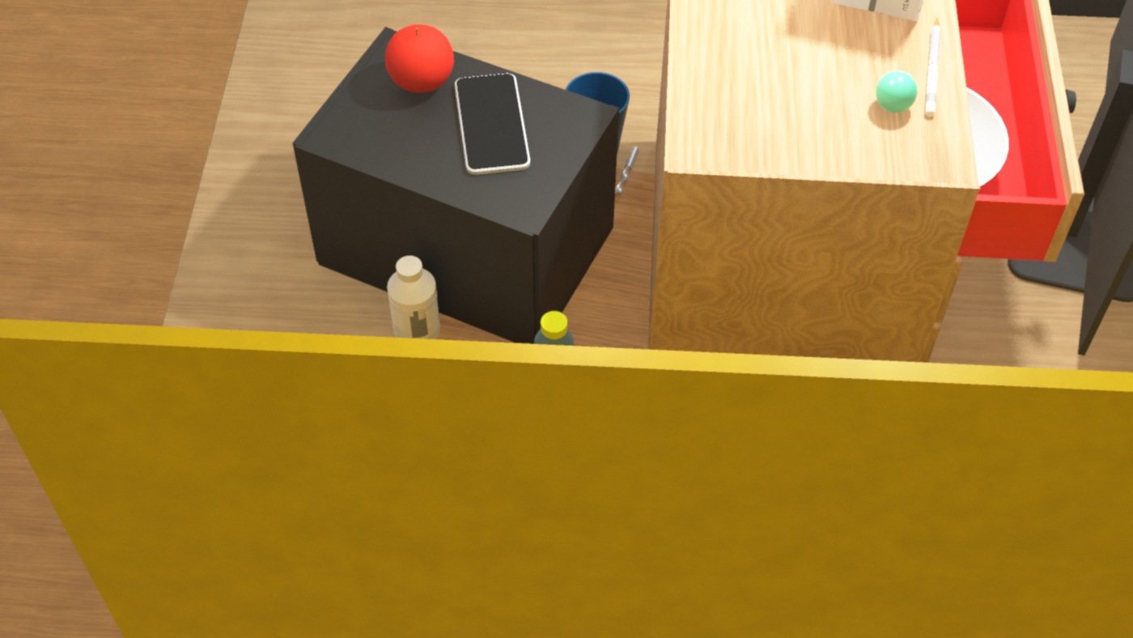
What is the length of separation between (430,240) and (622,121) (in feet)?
1.14

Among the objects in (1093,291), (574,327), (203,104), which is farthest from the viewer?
(203,104)

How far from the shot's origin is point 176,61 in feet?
11.37

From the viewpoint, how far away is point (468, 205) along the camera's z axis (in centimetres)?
169.3

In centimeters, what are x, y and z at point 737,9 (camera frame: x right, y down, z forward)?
(18.9, -34.2, 167.4)

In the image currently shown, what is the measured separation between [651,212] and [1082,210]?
54.2cm

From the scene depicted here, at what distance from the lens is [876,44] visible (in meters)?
1.64

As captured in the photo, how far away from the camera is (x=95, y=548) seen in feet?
5.32

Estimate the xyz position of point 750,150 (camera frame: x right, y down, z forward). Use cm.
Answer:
(18.8, -17.2, 154.8)

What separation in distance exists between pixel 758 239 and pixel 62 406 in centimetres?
71.9

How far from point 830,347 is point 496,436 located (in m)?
0.52

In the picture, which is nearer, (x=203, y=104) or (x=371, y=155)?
(x=371, y=155)

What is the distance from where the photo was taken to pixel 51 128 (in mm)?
3341

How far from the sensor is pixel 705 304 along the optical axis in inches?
66.96

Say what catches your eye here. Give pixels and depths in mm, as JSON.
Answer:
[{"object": "ball", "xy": [896, 91], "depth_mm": 1549}, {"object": "pencil", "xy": [933, 70], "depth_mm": 1606}]

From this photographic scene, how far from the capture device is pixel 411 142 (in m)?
1.75

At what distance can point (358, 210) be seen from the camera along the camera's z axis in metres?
1.78

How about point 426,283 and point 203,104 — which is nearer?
point 426,283
